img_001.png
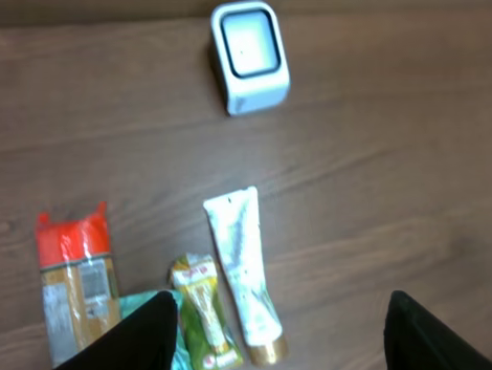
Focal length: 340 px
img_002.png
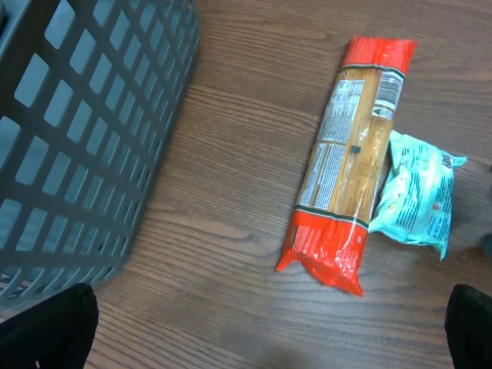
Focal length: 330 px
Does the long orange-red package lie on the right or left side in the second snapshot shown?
Right.

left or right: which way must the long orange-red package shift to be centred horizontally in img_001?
Right.

